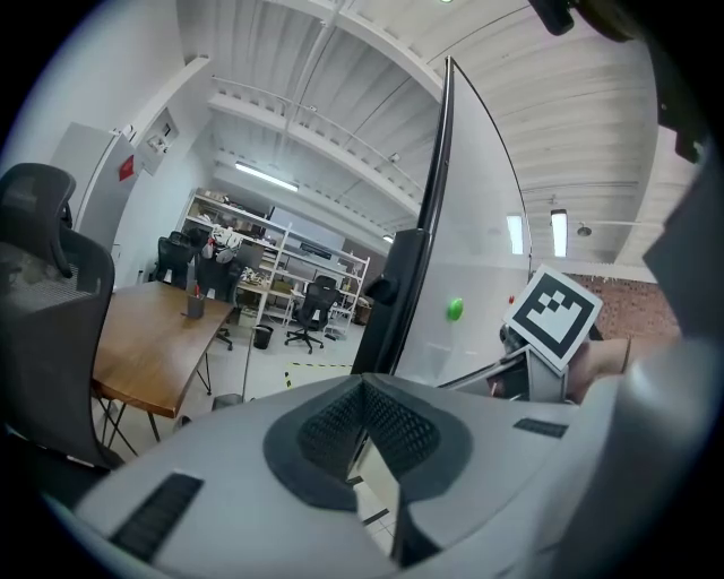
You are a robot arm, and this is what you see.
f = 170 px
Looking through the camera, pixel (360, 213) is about 488 centimeters away.
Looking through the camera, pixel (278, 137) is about 233 centimeters away.
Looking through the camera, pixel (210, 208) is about 317 centimeters away.
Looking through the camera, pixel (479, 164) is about 29 centimeters away.
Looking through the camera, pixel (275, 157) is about 295 centimeters away.
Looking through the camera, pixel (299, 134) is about 200 centimeters away.
